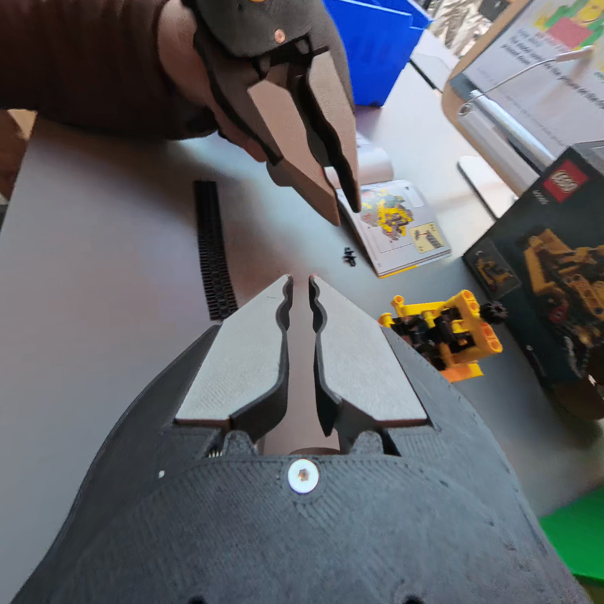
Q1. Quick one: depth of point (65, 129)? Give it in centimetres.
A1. The distance from the camera to point (65, 129) is 24.6 cm.

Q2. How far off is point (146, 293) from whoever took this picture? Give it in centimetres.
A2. The camera depth at point (146, 293) is 18.6 cm.

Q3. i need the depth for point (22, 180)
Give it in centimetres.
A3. Point (22, 180) sits 20.9 cm from the camera.

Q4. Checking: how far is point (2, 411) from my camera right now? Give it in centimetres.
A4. The distance between the lens and point (2, 411) is 13.8 cm.

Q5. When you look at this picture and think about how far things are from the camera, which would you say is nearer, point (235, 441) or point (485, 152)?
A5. Between point (235, 441) and point (485, 152), the one more in the foreground is point (235, 441).

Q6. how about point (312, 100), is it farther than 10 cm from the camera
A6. Yep

